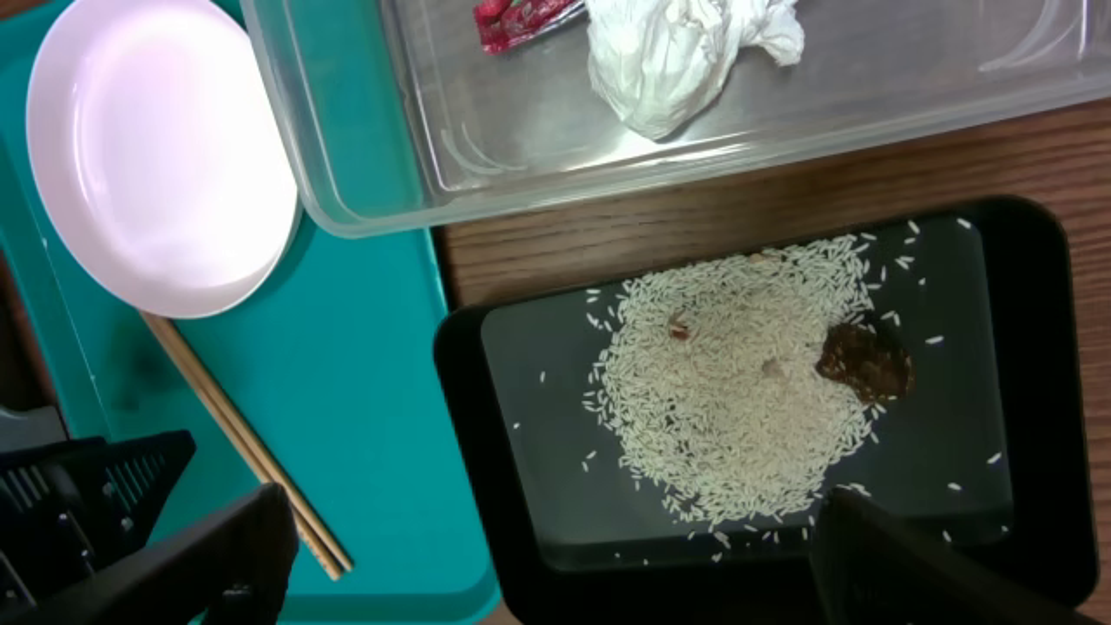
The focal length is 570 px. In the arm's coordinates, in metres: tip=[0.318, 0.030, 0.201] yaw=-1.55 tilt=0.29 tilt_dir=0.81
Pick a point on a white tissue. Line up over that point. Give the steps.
White tissue: at (665, 42)
Going straight down, the gripper lands at: (637, 290)
Offset right in the image ≈ 0.011 m
Offset up in the image ≈ 0.107 m
Image right, in the arm's axes = (cos(yaw), sin(yaw)) = (cos(-1.55), sin(-1.55)) = (0.021, -1.000)
Image up, in the arm's axes = (-sin(yaw), cos(yaw)) = (1.000, 0.021)
Move = offset right × image right + offset up × image up = 0.011 × (0.021, -1.000) + 0.107 × (1.000, 0.021) = (0.107, -0.009) m
Target = tip + move = (0.318, 0.030) + (0.107, -0.009) = (0.425, 0.021) m
Distance to move = √(0.107² + (-0.009)²) = 0.107 m
Lined up already (within 0.02 m)? 0.107 ≥ 0.02, so no
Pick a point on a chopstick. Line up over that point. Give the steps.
Chopstick: at (315, 532)
Going straight down, the gripper lands at: (637, 290)
Offset right in the image ≈ -0.205 m
Offset up in the image ≈ -0.171 m
Image right, in the arm's axes = (cos(yaw), sin(yaw)) = (cos(-1.55), sin(-1.55)) = (0.021, -1.000)
Image up, in the arm's axes = (-sin(yaw), cos(yaw)) = (1.000, 0.021)
Move = offset right × image right + offset up × image up = -0.205 × (0.021, -1.000) + (-0.171) × (1.000, 0.021) = (-0.175, 0.201) m
Target = tip + move = (0.318, 0.030) + (-0.175, 0.201) = (0.143, 0.231) m
Distance to move = √((-0.175)² + 0.201²) = 0.267 m
Lined up already (within 0.02 m)? 0.267 ≥ 0.02, so no
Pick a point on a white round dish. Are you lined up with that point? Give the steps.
White round dish: at (160, 165)
Going straight down, the gripper lands at: (637, 290)
Offset right in the image ≈ -0.291 m
Offset up in the image ≈ 0.065 m
Image right, in the arm's axes = (cos(yaw), sin(yaw)) = (cos(-1.55), sin(-1.55)) = (0.021, -1.000)
Image up, in the arm's axes = (-sin(yaw), cos(yaw)) = (1.000, 0.021)
Move = offset right × image right + offset up × image up = -0.291 × (0.021, -1.000) + 0.065 × (1.000, 0.021) = (0.059, 0.292) m
Target = tip + move = (0.318, 0.030) + (0.059, 0.292) = (0.377, 0.322) m
Distance to move = √(0.059² + 0.292²) = 0.298 m
Lined up (within 0.02 m)? 0.298 ≥ 0.02, so no
